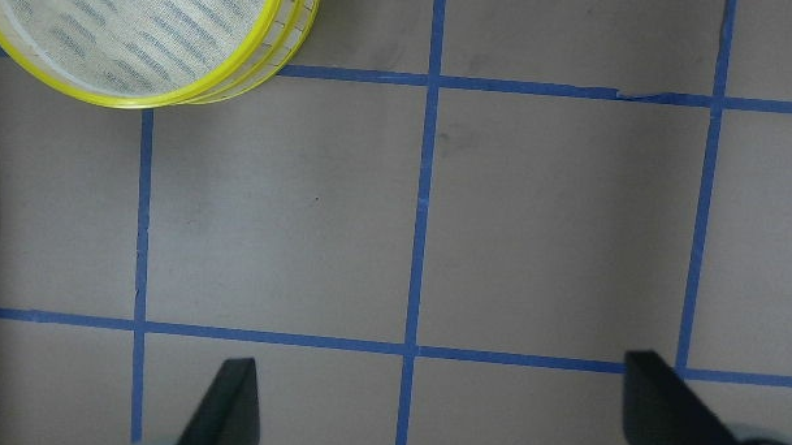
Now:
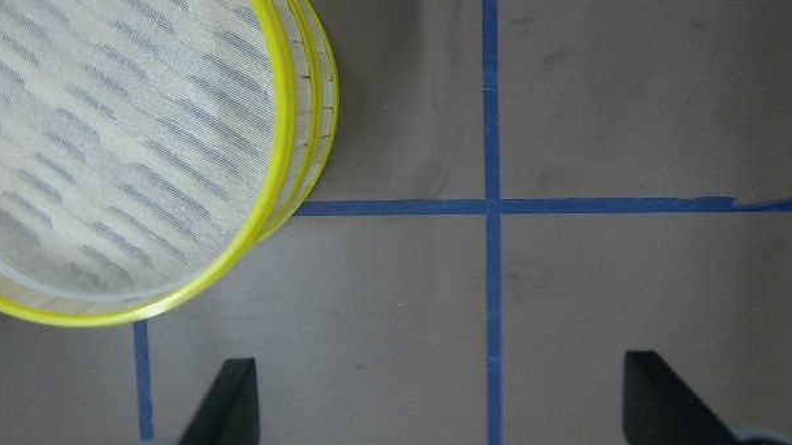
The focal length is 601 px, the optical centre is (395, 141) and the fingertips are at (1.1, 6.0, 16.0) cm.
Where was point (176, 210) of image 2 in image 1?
[191, 37]
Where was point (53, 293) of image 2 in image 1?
[92, 88]
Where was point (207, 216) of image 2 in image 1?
[214, 44]
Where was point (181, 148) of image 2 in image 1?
out of view
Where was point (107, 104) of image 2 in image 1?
out of view
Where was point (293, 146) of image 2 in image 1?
out of view
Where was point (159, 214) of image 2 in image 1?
[178, 39]
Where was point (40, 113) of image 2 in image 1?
out of view
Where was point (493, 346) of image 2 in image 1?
[423, 190]
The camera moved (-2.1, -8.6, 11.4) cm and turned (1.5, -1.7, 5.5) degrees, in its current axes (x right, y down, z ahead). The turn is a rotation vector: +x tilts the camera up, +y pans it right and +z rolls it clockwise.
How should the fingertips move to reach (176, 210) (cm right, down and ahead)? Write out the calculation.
Match in image 1: (191, 37)
Lens distortion: small
Without the rotation = (191, 37) rotated by (-1.5, 1.7, -5.5) degrees = (203, 73)
Disparity in y = 73 - 210 = -137 px
Pixels from centre = 73 - 141 = -68 px
Depth = (focal length × move down - pixels from centre × move ahead) / disparity = (601 × (-8.6) - (-68) × 11.4) / (-137) = (-5168.6 - (-775.2)) / (-137) = -4393.4 / (-137) = 32.1 cm
Right of the camera = (x - centre x) × depth / focal length = (176 - 395) × 32.1 / 601 = -11.7 cm
Down from the camera = (y - centre y) × depth / focal length = (210 - 141) × 32.1 / 601 = 3.7 cm
Offset = (right, down, depth) - fingertips = (-11.7, 3.7, 32.1) - (1.1, 6.0, 16.0) = (-12.8, -2.3, 16.1) cm
Between the fingers? no
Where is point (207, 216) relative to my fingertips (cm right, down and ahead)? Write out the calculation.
Match in image 1: (214, 44)
Lens distortion: small
Without the rotation = (214, 44) rotated by (-1.5, 1.7, -5.5) degrees = (226, 78)
Disparity in y = 78 - 216 = -138 px
Pixels from centre = 78 - 141 = -63 px
Depth = (focal length × move down - pixels from centre × move ahead) / disparity = (601 × (-8.6) - (-63) × 11.4) / (-138) = (-5168.6 - (-718.2)) / (-138) = -4450.4 / (-138) = 32.2 cm
Right of the camera = (x - centre x) × depth / focal length = (207 - 395) × 32.2 / 601 = -10.1 cm
Down from the camera = (y - centre y) × depth / focal length = (216 - 141) × 32.2 / 601 = 4.0 cm
Offset = (right, down, depth) - fingertips = (-10.1, 4.0, 32.2) - (1.1, 6.0, 16.0) = (-11.2, -2.0, 16.2) cm
Between the fingers? no
